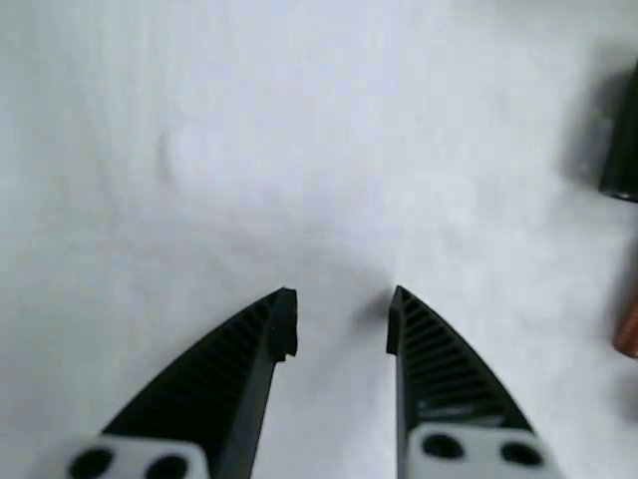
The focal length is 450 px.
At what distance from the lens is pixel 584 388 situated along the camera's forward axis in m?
0.144

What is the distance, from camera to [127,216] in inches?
6.17

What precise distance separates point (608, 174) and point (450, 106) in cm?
5.0

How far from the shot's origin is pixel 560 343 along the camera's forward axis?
143 millimetres

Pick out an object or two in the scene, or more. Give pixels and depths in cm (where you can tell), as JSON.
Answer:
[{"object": "sleeve", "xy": [623, 150], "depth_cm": 12.8}, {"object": "bolt", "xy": [628, 330]}]

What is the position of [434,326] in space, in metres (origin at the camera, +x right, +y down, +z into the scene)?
(0.029, 0.021, 0.113)

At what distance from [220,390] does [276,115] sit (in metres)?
0.092

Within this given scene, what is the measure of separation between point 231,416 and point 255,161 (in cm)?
8.9

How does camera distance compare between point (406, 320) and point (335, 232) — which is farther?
point (335, 232)

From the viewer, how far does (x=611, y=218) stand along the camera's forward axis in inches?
5.47

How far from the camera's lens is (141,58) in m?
0.153

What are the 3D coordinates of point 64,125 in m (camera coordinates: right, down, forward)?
(-0.088, -0.040, 0.157)

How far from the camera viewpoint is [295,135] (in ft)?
0.490

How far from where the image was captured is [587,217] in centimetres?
14.0

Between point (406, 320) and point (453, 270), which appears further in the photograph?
point (453, 270)

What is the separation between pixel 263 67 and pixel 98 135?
0.062 metres

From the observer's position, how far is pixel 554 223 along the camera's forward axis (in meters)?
0.141
